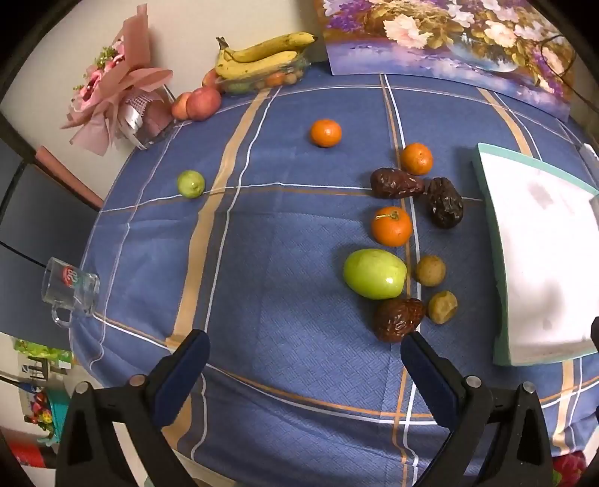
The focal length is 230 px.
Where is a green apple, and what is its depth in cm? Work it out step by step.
Pixel: (375, 272)
Edges: (367, 298), (381, 249)
Span in the image = √((381 − 367)² + (298 − 249)²) = 51 px
True span ≈ 3.8 cm
Depth = focal length × true span ÷ span in the image = 230 × 3.8 ÷ 51 = 17.1 cm
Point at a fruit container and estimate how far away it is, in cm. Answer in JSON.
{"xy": [290, 73], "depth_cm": 32.3}
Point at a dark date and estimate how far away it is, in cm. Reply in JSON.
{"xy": [398, 317], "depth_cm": 15.1}
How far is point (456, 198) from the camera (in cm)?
16.5
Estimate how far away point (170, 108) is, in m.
0.38
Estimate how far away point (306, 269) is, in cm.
20.8
